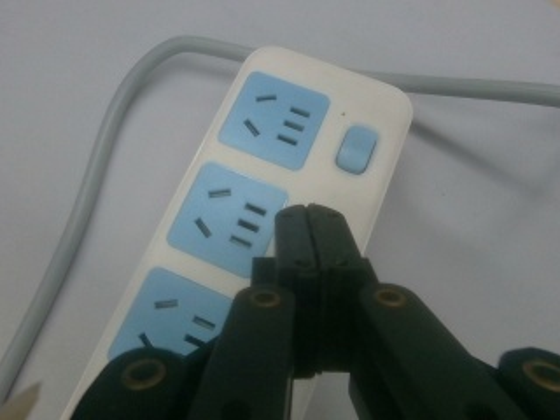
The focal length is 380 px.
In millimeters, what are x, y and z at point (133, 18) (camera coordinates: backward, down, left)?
(-196, -100, 76)

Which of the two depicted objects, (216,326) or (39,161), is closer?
(216,326)

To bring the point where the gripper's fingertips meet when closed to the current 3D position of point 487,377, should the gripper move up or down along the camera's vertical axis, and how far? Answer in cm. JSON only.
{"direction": "down", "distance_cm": 1.6}

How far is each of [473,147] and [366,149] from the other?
66mm

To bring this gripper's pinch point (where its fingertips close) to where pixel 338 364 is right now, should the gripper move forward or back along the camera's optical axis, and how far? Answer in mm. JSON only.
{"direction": "back", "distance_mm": 33}

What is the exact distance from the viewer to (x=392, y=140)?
0.14 m

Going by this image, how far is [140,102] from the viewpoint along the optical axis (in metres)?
0.18

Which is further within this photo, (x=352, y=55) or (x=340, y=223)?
(x=352, y=55)

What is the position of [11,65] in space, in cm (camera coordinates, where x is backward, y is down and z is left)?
(-18.8, -7.3, 13.6)

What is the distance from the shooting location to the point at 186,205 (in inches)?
5.36

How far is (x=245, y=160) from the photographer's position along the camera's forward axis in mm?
141

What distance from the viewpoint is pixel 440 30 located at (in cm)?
19.4

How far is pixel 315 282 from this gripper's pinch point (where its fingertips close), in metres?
0.04

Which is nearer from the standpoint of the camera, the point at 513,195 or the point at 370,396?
the point at 370,396

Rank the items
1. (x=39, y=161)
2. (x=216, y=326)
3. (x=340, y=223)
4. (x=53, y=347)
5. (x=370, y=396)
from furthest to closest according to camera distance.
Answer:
(x=39, y=161) → (x=53, y=347) → (x=216, y=326) → (x=340, y=223) → (x=370, y=396)

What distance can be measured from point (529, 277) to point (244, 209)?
122 millimetres

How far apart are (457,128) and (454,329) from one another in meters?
0.09

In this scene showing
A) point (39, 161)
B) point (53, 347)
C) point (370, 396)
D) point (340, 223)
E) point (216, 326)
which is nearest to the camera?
point (370, 396)

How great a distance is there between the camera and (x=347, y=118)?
0.15 meters

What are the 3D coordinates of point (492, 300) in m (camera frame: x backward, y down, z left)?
(-0.157, 0.037, -0.087)

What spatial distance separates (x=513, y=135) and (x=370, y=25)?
88 mm

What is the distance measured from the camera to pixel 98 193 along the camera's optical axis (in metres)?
0.17

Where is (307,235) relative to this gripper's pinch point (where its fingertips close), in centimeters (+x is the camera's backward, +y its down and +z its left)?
(2.0, 0.0, 0.0)

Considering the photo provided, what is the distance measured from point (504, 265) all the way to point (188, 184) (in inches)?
5.27

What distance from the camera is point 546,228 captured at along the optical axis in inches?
6.50

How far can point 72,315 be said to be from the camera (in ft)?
0.51

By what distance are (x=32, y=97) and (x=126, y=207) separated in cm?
7.8
